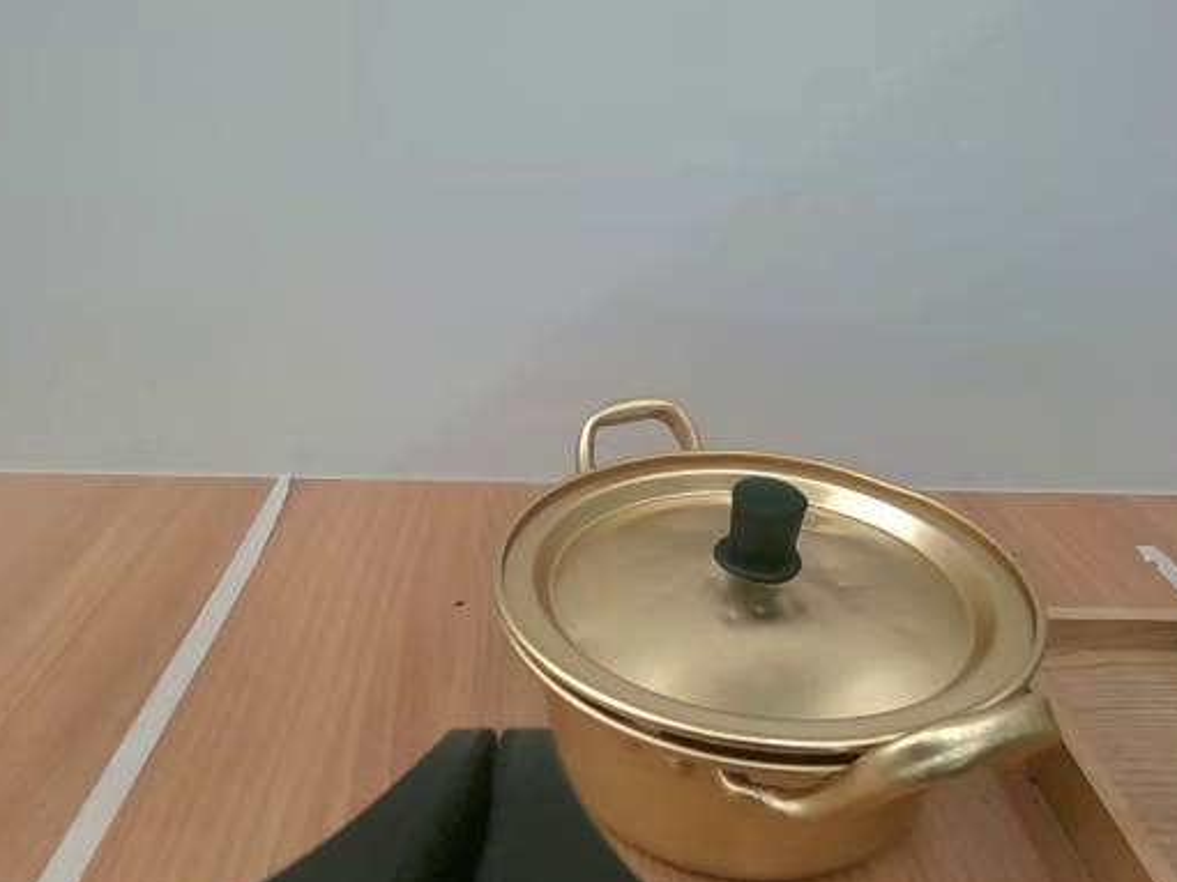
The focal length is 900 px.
Operator: I need the width of the black knob @ (763,530). [cm] Just the number.
Robot: 2.1
Operator: distance from camera to the black knob @ (763,530) in cm? Just the number.
Robot: 26.9
Operator: So how long's the black knob @ (763,530) in cm? Just the number.
Robot: 3.1
